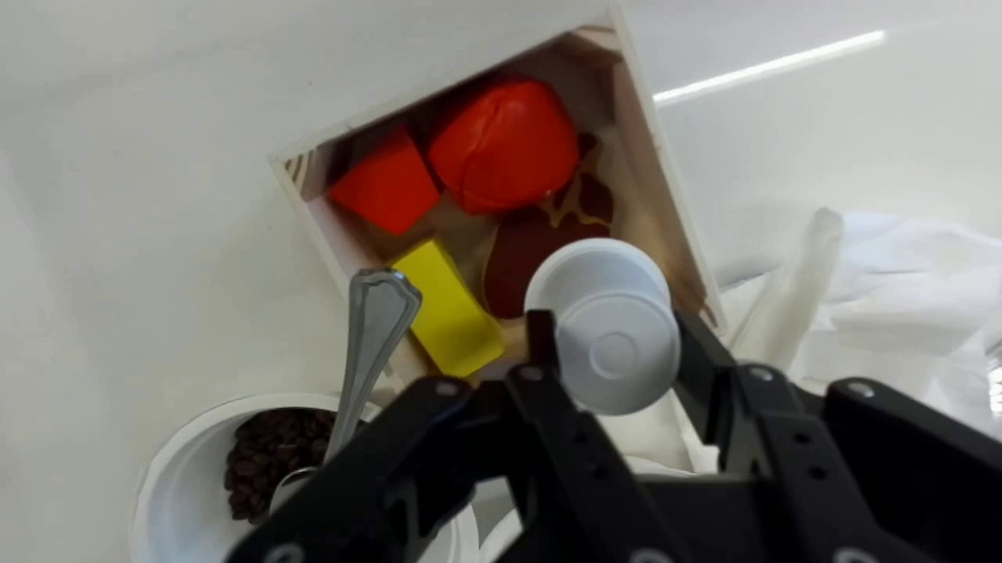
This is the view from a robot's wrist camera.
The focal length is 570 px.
For a two-finger grasp, how wide is the red block at 389,187 in cm?
Answer:
3.4
Estimate the true distance between the yellow block at 445,309 and the red block at 389,187. Measure in cm.
Answer:
5.8
Give me the depth of the red block at 389,187. Measure in cm.
Answer:
22.2
